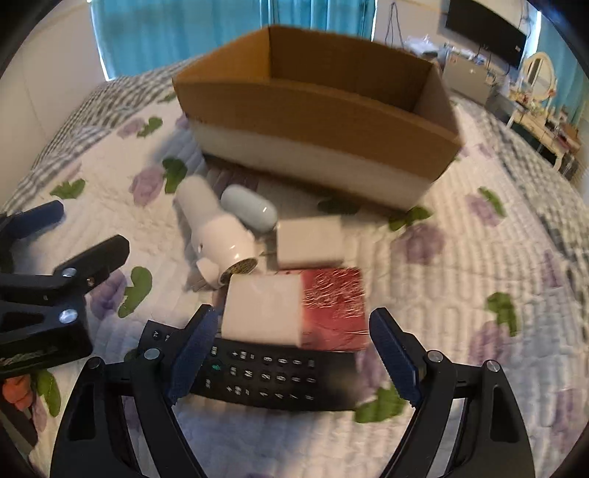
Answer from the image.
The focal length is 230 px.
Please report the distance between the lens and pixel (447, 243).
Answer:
Roughly 16.6 cm.
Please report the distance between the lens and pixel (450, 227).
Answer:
Roughly 17.4 cm.
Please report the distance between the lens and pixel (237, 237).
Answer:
Roughly 15.7 cm.
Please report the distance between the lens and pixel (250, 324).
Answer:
Roughly 13.8 cm.
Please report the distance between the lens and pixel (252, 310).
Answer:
Roughly 14.2 cm.
